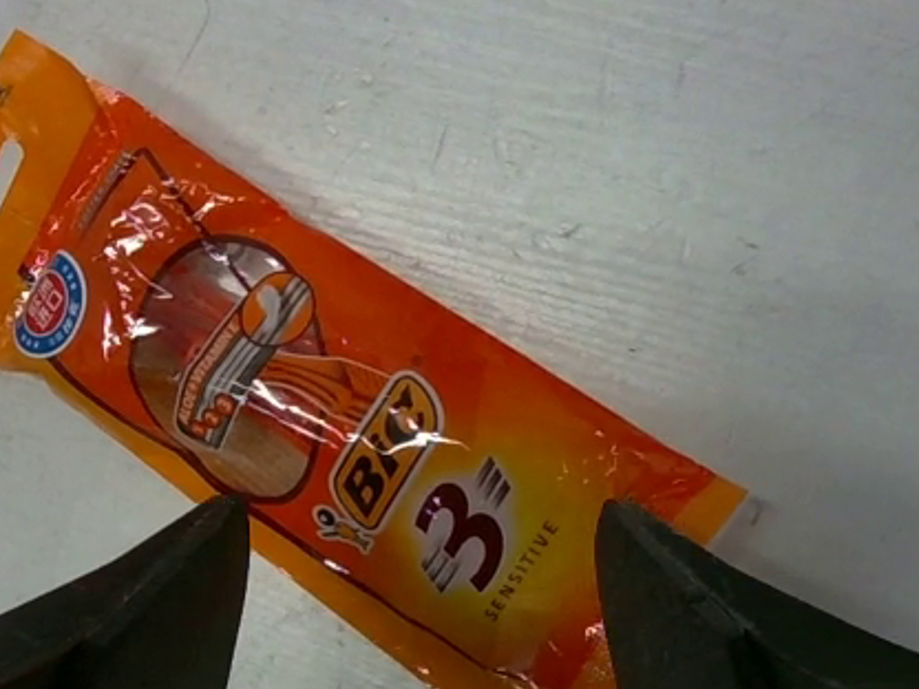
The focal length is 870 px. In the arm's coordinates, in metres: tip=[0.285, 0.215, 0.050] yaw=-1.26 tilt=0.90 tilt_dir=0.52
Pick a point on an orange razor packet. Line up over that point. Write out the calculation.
Orange razor packet: pixel (423, 475)
Where the gripper would land: (439, 489)
Error right in the picture ≈ -0.003 m
Error up in the picture ≈ 0.003 m
Picture right, in the arm's axes = (cos(yaw), sin(yaw)) = (cos(-1.26), sin(-1.26)) = (0.306, -0.952)
Picture up, in the arm's axes = (-sin(yaw), cos(yaw)) = (0.952, 0.306)
Move = error right × picture right + error up × picture up = -0.003 × (0.306, -0.952) + 0.003 × (0.952, 0.306) = (0.002, 0.004) m
Goal = tip + move = (0.285, 0.215) + (0.002, 0.004) = (0.287, 0.219) m
Length of the move = √(0.002² + 0.004²) = 0.004 m
Already lined up (within 0.02 m)? 0.004 < 0.02, so yes
